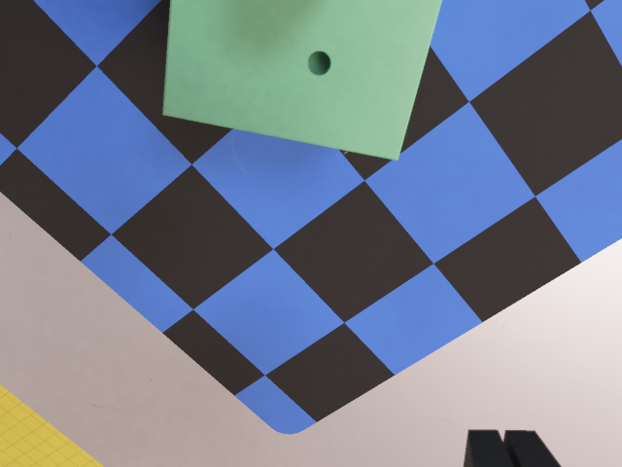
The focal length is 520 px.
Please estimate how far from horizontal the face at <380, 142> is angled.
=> ~0 degrees
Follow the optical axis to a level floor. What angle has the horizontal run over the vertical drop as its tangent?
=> ~26 degrees
